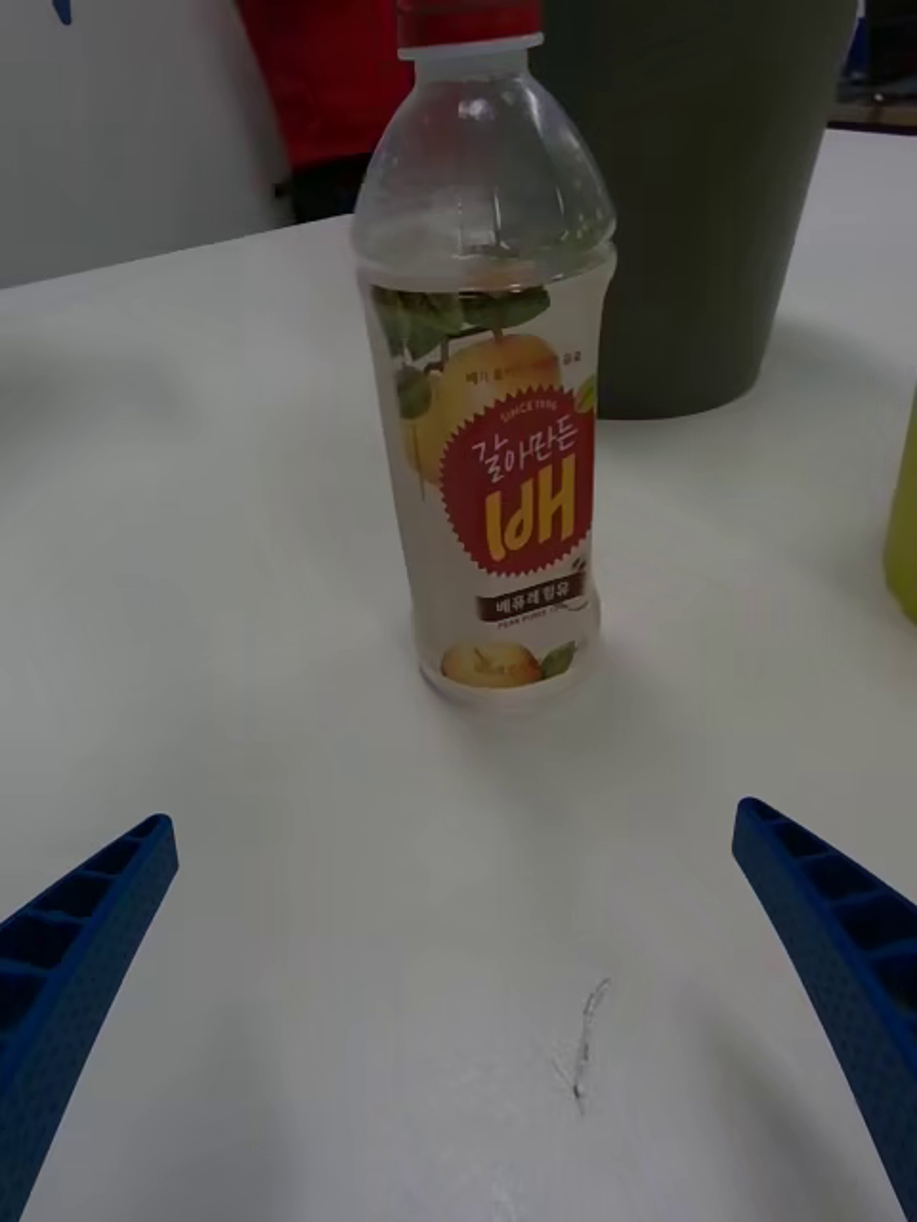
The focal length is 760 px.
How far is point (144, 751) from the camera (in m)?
0.26
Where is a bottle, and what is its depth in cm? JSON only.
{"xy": [486, 256], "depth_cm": 16.8}
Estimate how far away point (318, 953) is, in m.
0.20
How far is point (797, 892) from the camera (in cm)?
11.4
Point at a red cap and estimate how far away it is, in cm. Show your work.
Pixel: (415, 23)
Endpoints: (400, 24), (541, 24)
Apparent span = 541 − 400 = 141 px
Actual span ≈ 3.1 cm
Depth = focal length × actual span / apparent span = 760 × 3.1 / 141 = 16.7 cm
